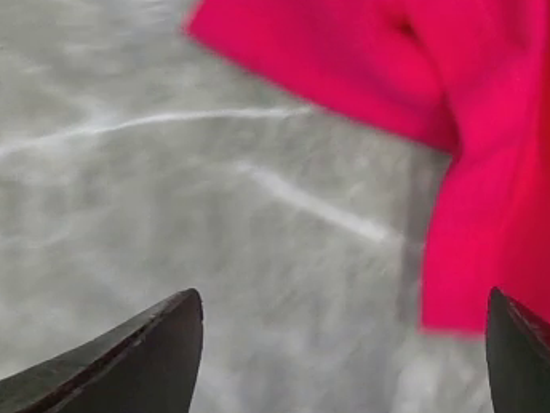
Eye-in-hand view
Input: quick q: point (x=2, y=144) under 30 cm from the cam?
[a] Yes
[b] No
Output: a
Input: Camera distance of point (x=117, y=258)?
[a] 42.4 cm
[b] 79.2 cm
[c] 22.7 cm
Output: c
Input: Is point (x=264, y=333) in front of point (x=501, y=10), as seen from the camera?
[a] No
[b] Yes
Output: a
Input: Estimate how far point (x=376, y=44) lies from point (x=394, y=24) in the physical scene. I need it in centimeters.
Output: 0.9 cm
